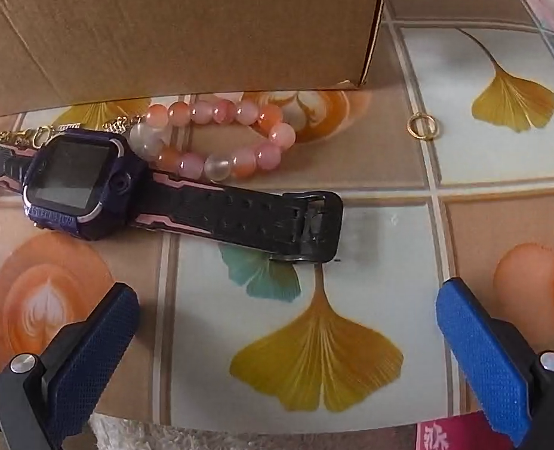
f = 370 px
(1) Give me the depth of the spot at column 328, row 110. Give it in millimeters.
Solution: approx. 145 millimeters
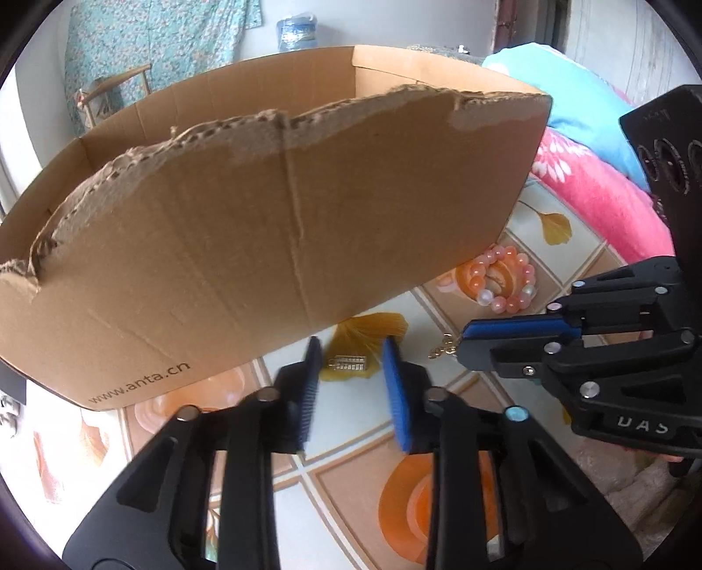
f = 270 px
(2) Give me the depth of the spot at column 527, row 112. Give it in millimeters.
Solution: approx. 84 millimeters
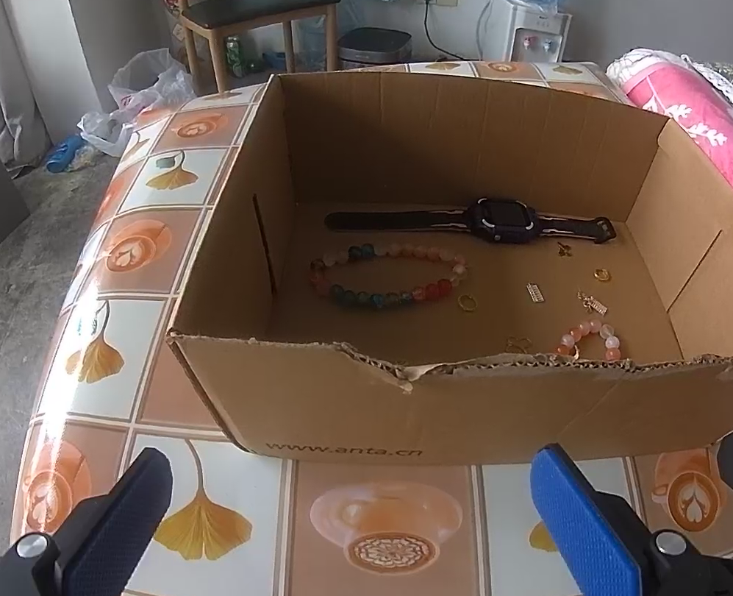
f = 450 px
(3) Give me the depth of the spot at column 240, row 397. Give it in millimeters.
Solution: approx. 170 millimeters
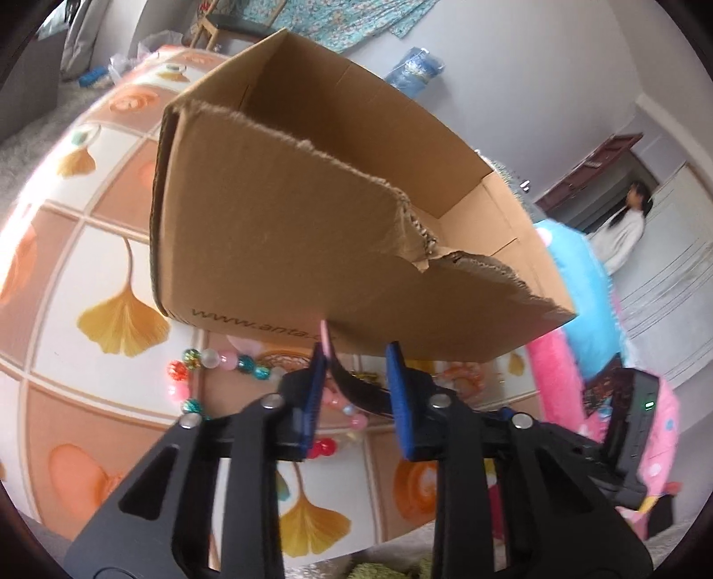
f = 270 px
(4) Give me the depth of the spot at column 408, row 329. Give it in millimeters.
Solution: approx. 141 millimeters
